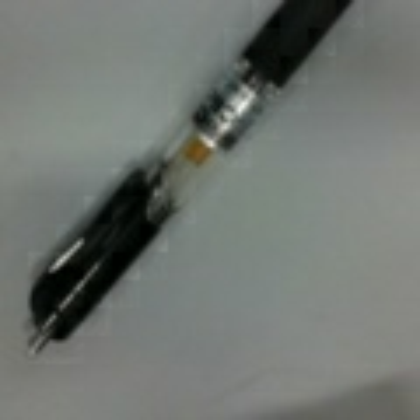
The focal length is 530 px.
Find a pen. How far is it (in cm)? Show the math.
Location: (78, 274)
Edge pixels: (161, 151), (200, 185)
Size in pixels = √((200 − 161)² + (185 − 151)²) = 52 px
True size ≈ 1.3 cm
Distance = focal length × true size ÷ size in pixels = 530 × 1.3 ÷ 52 = 13.2 cm
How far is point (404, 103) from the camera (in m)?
0.13
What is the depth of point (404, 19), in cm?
12.0
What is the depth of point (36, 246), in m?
0.14
